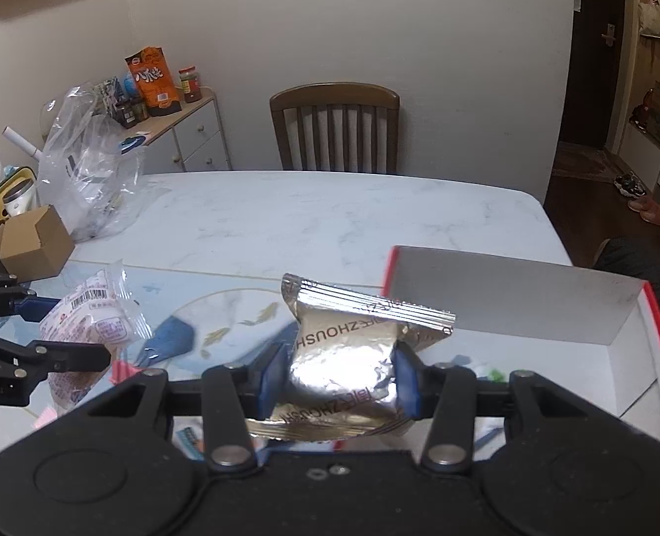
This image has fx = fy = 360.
Would the surface at (495, 50) be farther from the viewpoint than the surface at (238, 57)? Answer yes or no.

No

Along the viewing direction, how far away is the surface at (213, 381) in cm? No need to be exact. Leave out the unit.

9

Say the depth of the surface at (153, 106). Give it in cm. No need to be exact. Leave out the unit.

111

Estimate the distance from the camera to the surface at (499, 89). Give it in cm. No need to be exact. Leave out the unit.

103

Nearer to camera: the surface at (194, 3), or the surface at (608, 215)?

surface at (194, 3)

How far is it from the surface at (495, 50) over to the surface at (499, 89) in cm? No need to be exact. Leave out the unit.

14

If you measured straight from the surface at (608, 215) to the surface at (153, 106) with a ruler, what would you get in cm? No need to be exact. Leave out the unit.

242

